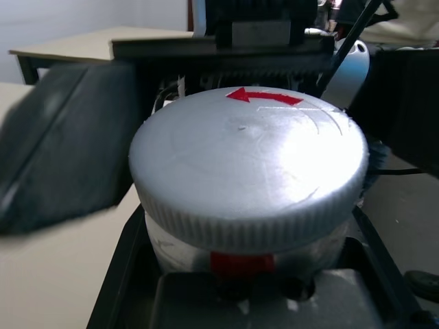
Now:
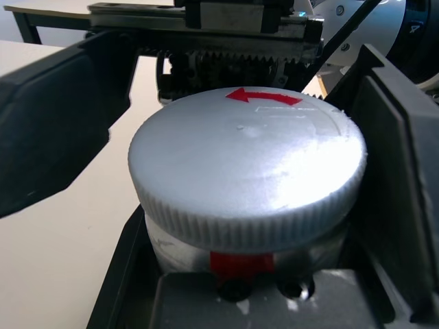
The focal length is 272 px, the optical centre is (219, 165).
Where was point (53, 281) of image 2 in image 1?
[40, 314]
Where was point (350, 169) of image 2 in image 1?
on the gripper
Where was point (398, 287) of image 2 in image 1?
on the gripper
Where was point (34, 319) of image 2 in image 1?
out of view
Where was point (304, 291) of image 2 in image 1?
moved
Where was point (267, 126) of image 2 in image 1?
moved
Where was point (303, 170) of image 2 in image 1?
moved
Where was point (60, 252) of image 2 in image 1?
[48, 284]
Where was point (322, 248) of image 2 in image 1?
on the gripper
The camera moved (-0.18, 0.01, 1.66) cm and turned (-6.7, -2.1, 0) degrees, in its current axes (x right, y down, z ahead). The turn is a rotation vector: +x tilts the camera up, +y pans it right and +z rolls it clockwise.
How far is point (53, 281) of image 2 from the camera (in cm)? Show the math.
Match in image 1: (40, 314)
Lens distortion: small
Corrected for the turn = (40, 314) rotated by (6.7, 2.1, 0) degrees = (63, 272)
Disparity in x = 63 − 53 = 10 px
Pixels from centre = 63 − 219 = -156 px
Depth = (focal length × move right − pixels from centre × move ahead) ÷ disparity = (272 × (-0.18) − (-156) × 1.66) ÷ 10 = (-48.96 − (-258.96)) ÷ 10 = 210 ÷ 10 = 21.0 cm
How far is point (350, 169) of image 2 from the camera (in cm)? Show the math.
Match in image 1: it moves with the camera, so can't triangulate
Estimated depth ≈ 7.2 cm
